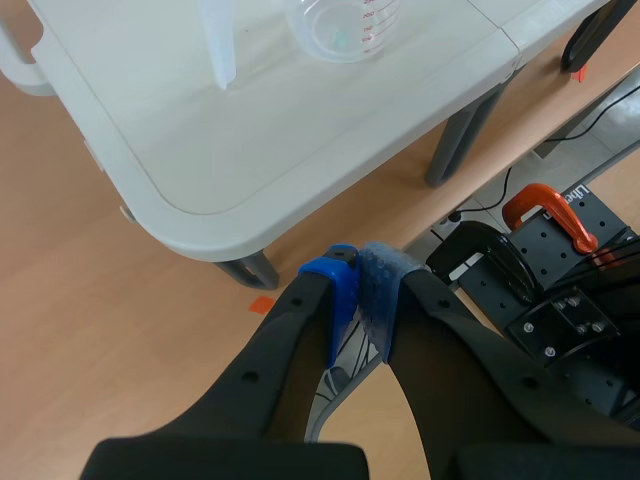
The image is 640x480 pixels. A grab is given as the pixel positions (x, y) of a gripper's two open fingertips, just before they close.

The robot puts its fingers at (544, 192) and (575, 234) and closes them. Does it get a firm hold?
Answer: No

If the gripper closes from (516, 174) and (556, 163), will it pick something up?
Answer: No

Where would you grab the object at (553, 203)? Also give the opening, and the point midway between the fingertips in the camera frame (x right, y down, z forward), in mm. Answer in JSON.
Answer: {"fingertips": [[547, 221], [572, 206]], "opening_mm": 35, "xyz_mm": [265, -38, 437]}

